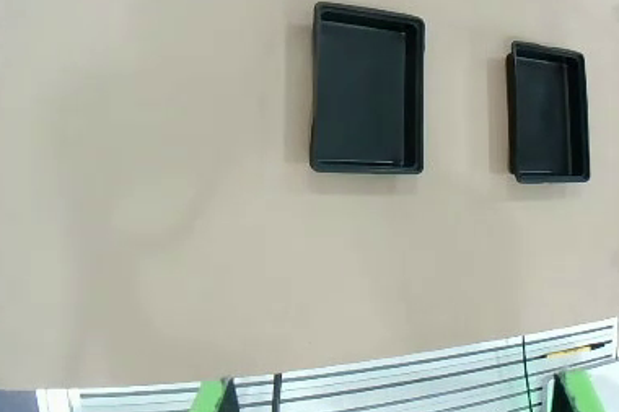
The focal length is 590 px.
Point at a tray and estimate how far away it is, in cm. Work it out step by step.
Location: (368, 52)
Edge pixels: (315, 87), (420, 90)
Span in the image = √((420 − 315)² + (90 − 87)²) = 105 px
Physical span ≈ 12.5 cm
Distance from the camera = focal length × physical span ÷ span in the image = 590 × 12.5 ÷ 105 = 70.2 cm
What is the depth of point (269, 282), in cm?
63.1
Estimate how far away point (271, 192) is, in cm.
63.1
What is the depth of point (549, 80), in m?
0.81
